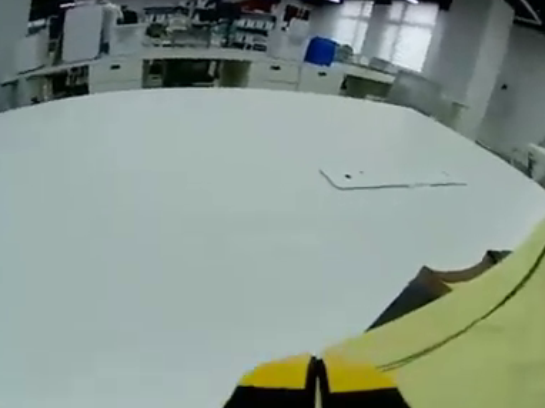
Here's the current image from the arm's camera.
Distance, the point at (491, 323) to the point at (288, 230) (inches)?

approx. 8 in

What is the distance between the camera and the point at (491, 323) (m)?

approx. 0.18 m

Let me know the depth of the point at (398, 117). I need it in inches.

approx. 34 in

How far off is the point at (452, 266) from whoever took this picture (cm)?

approx. 27 cm

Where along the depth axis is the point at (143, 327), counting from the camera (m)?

approx. 0.17 m

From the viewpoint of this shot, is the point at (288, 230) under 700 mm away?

yes

